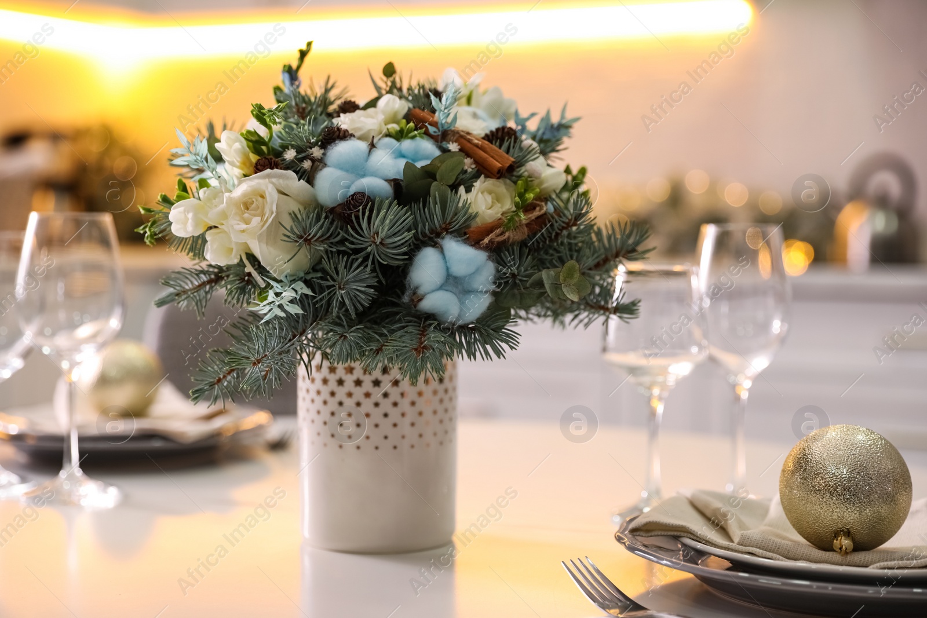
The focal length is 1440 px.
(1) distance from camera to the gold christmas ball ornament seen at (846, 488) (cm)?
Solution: 83.4
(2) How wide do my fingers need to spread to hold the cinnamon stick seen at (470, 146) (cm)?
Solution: 1.3
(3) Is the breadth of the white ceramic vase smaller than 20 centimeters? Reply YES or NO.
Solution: YES
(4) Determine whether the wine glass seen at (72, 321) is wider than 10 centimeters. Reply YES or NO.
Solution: NO
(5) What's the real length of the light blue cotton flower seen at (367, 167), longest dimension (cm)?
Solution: 7.9
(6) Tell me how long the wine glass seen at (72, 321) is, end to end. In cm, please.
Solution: 22.6
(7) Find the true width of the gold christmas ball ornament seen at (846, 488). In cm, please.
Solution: 7.8
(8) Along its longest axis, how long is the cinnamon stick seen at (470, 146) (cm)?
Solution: 7.4
